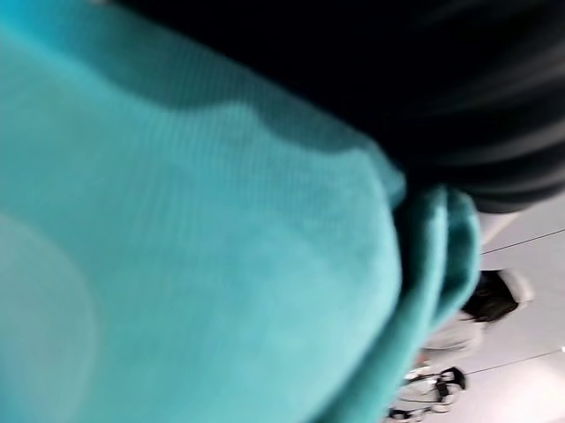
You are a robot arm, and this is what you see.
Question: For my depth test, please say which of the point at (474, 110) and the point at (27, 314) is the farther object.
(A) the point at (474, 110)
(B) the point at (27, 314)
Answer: (A)

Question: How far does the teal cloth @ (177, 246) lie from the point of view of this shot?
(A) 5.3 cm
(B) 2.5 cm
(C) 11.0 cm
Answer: (A)

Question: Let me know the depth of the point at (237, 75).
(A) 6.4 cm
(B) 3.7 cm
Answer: (A)

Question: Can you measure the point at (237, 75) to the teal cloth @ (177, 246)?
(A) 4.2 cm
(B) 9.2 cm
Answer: (A)

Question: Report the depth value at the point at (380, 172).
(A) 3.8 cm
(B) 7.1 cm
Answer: (B)

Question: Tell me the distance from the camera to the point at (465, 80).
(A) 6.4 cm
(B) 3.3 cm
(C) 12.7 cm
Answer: (A)

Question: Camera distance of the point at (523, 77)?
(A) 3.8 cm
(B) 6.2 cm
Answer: (B)

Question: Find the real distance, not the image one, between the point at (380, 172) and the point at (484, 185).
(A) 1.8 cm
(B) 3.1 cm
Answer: (B)

